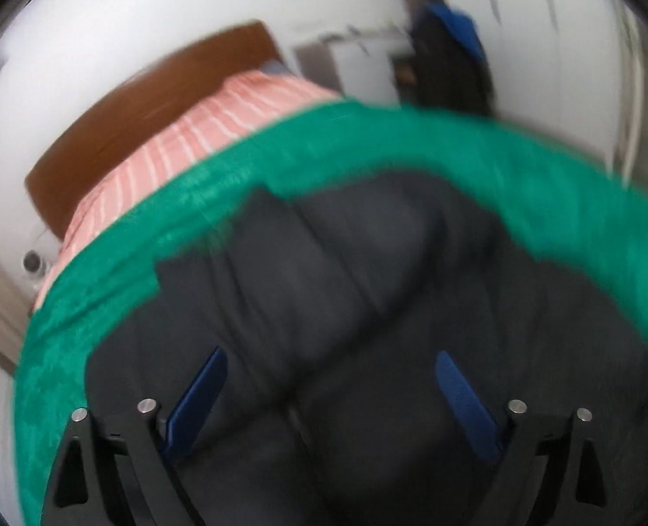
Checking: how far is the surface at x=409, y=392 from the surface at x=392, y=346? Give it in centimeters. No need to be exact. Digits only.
4
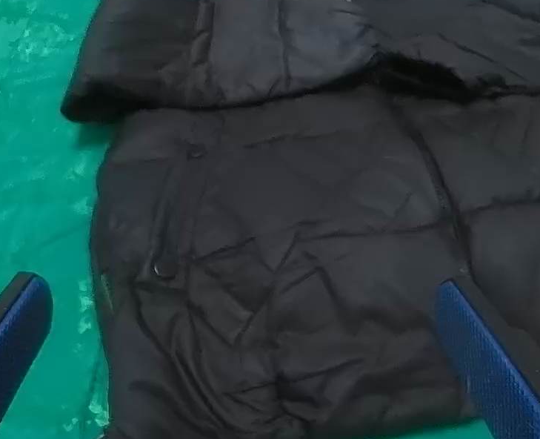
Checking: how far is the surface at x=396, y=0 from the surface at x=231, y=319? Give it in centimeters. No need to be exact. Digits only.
47
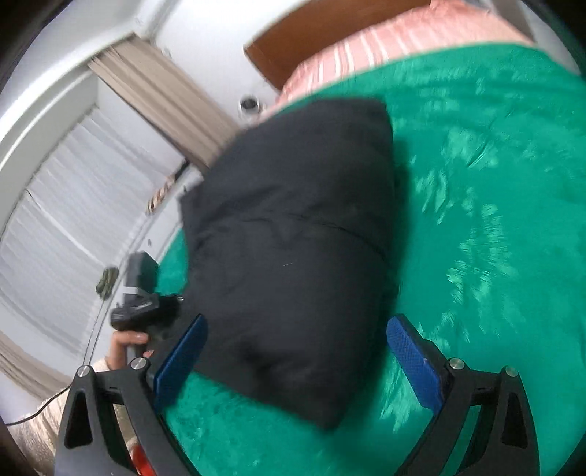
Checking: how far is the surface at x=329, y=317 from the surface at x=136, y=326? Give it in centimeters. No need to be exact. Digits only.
27
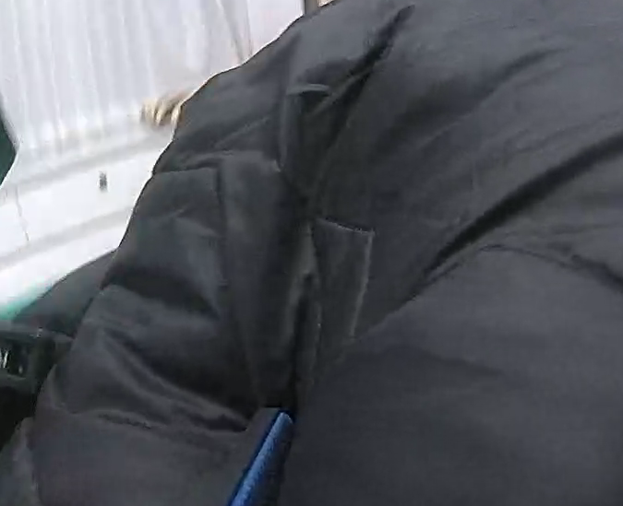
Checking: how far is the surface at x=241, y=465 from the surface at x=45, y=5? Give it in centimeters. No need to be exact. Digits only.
241
